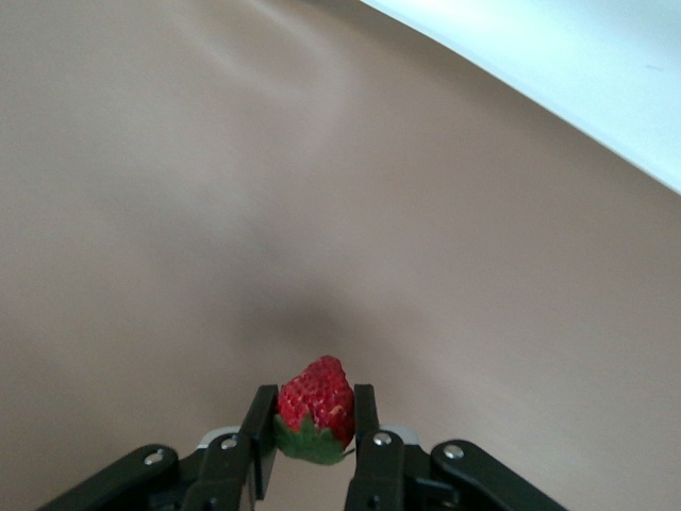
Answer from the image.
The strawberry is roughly 26 millimeters across.
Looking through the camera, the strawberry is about 139 millimeters away.
